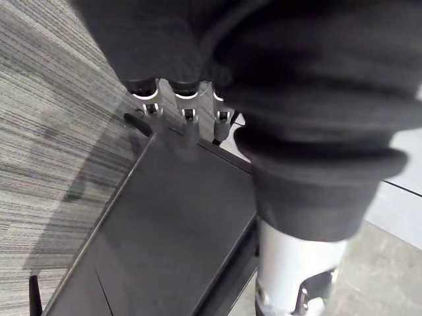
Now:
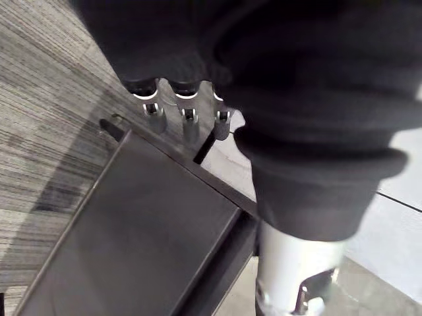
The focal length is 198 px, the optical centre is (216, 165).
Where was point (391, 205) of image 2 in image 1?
[396, 191]
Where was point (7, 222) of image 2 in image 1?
[42, 209]
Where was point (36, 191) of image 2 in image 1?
[68, 181]
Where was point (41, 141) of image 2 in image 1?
[73, 134]
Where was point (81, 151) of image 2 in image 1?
[108, 144]
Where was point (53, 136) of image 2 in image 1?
[84, 129]
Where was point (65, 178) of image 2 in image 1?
[94, 168]
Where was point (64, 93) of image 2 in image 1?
[94, 89]
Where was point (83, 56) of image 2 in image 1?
hidden
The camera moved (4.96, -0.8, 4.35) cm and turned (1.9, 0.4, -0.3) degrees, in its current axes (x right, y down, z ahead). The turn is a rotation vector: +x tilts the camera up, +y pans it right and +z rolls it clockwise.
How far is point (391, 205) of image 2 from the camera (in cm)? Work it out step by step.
Same point in image 1: (396, 191)
Lens distortion: small
With the camera's turn undone = (396, 191) rotated by (-1.9, -0.4, 0.3) degrees = (394, 198)
Parallax in y = 198 − 205 = -7 px, too small to triangulate
Depth ≈ 51.9 cm
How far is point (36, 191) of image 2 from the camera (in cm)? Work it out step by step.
Same point in image 1: (68, 181)
Lens distortion: small
With the camera's turn undone = (68, 181) rotated by (-1.9, -0.4, 0.3) degrees = (65, 187)
Parallax in x = 65 − 36 = 29 px
Pixels from centre = 65 − 216 = -151 px
Depth = (focal length × move right − pixels from centre × move ahead) / parallax = (198 × 4.96 − (-151) × 4.35) / 29 = (982.08 − (-656.85)) / 29 = 1638.93 / 29 = 56.5 cm
